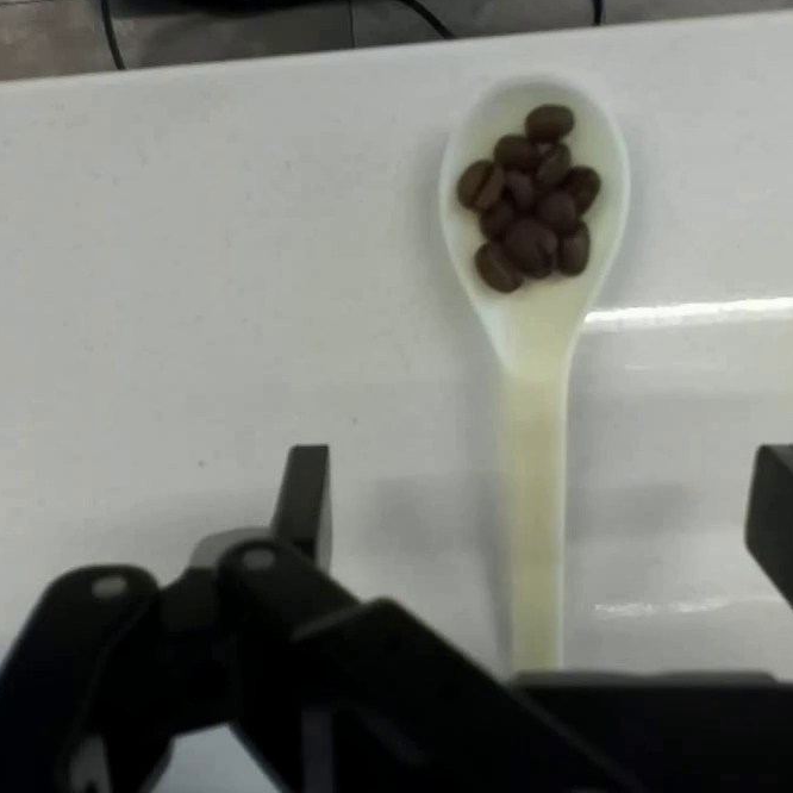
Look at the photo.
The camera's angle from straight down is 14°.
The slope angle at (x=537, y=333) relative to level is 3°.
